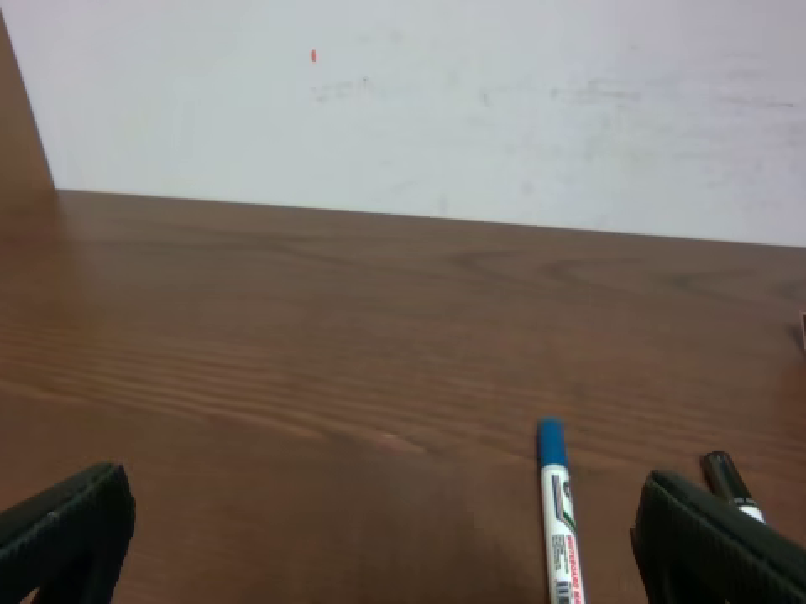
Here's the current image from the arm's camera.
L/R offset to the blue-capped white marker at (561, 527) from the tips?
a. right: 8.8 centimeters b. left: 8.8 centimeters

a

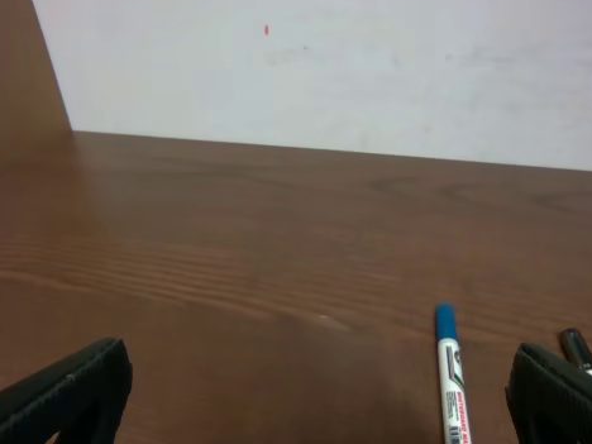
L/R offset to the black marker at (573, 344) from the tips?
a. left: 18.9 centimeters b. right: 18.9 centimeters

b

